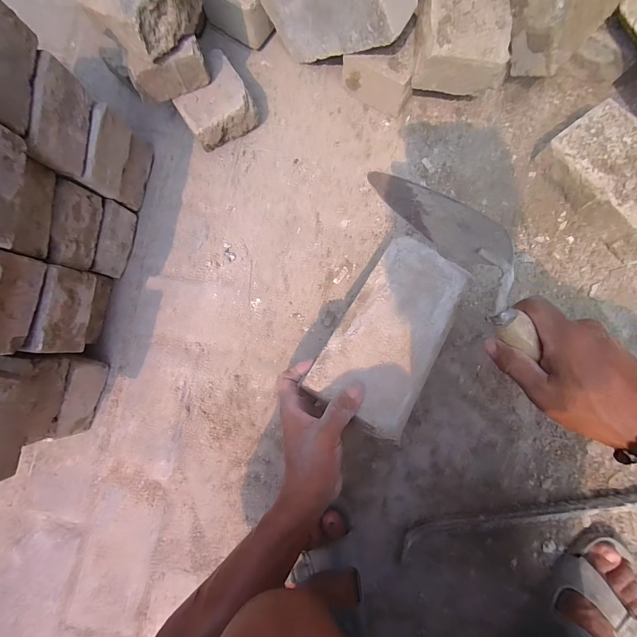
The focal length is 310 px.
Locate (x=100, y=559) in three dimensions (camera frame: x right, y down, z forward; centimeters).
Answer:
(-31.5, 34.7, 44.9)

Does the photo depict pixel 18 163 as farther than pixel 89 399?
No

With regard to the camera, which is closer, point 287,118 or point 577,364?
point 577,364

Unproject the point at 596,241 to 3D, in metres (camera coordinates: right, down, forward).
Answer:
(0.408, -0.113, 0.457)

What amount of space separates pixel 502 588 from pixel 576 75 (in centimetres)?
75.6

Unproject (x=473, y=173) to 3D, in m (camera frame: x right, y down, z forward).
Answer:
(0.243, -0.227, 0.490)

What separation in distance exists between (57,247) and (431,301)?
17.22 inches

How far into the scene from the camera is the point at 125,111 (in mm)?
511

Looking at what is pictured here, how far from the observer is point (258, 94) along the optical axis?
51.1 cm

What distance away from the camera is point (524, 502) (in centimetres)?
43.5

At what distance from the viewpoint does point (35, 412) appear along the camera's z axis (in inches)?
14.35

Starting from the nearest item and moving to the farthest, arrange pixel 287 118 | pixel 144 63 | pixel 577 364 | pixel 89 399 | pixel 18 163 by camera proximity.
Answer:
1. pixel 577 364
2. pixel 18 163
3. pixel 144 63
4. pixel 89 399
5. pixel 287 118

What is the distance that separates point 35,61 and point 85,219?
0.521 feet

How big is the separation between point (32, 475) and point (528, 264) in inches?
31.82

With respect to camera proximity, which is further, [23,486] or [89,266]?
[23,486]

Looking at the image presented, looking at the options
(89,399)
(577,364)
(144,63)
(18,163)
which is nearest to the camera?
(577,364)

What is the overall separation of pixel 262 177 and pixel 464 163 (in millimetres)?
322

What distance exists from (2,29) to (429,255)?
456 mm

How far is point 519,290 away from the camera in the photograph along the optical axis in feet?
1.554

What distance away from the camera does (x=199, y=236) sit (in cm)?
49.3

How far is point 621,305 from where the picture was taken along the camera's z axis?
0.448 metres

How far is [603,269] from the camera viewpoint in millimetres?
456

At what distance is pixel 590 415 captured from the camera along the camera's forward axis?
0.731 ft
